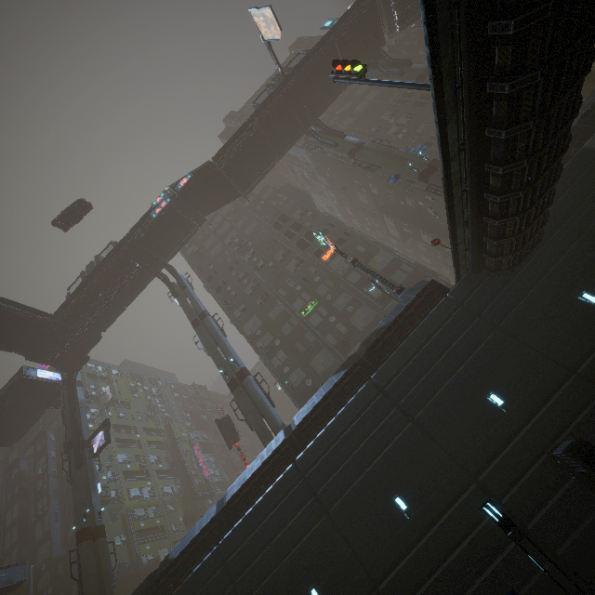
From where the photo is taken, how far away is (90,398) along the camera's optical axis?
5312 centimetres

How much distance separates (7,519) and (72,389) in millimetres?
24543

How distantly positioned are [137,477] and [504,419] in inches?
2139

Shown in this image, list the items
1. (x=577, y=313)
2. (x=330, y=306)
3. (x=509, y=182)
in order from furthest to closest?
(x=330, y=306), (x=577, y=313), (x=509, y=182)

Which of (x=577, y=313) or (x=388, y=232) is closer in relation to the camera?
(x=577, y=313)

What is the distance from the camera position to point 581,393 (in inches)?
461

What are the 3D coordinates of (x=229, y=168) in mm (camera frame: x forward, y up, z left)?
(32156, 13918, 7386)

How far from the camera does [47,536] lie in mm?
35531

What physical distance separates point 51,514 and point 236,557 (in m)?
37.8

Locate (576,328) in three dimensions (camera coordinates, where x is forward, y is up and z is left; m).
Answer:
(12.82, -1.34, -12.04)

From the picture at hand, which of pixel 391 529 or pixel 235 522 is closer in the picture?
pixel 391 529

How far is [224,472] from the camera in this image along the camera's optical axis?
205 ft

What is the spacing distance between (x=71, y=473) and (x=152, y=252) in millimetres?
23401

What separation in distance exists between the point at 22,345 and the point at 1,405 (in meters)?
8.89

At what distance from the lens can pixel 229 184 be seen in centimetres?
3347

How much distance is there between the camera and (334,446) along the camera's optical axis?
599 inches

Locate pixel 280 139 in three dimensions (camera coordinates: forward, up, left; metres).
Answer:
(33.78, 17.89, 1.95)

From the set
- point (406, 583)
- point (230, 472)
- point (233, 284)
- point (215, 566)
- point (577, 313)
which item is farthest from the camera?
point (230, 472)

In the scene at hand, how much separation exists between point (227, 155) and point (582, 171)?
28.7 meters

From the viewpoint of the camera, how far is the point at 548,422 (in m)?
11.8

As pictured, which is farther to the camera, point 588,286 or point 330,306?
point 330,306

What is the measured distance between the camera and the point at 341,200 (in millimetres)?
50250

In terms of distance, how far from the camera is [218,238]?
48406 millimetres
